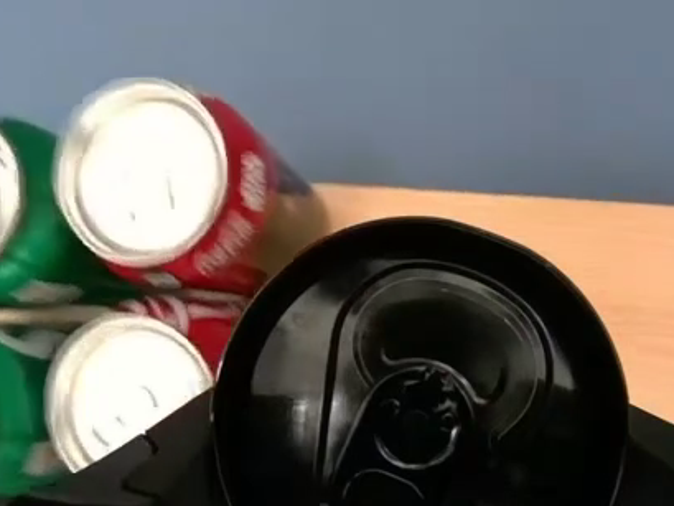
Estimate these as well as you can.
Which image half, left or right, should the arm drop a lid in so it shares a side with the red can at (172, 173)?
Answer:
left
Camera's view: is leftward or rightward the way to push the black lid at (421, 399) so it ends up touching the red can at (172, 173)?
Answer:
leftward
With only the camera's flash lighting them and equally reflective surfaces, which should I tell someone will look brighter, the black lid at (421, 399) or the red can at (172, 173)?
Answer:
the black lid
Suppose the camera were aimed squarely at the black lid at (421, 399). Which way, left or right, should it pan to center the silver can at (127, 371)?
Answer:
left
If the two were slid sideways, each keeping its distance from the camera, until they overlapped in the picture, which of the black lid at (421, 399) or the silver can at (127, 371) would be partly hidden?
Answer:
the silver can
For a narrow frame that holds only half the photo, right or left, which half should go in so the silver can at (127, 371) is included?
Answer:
left
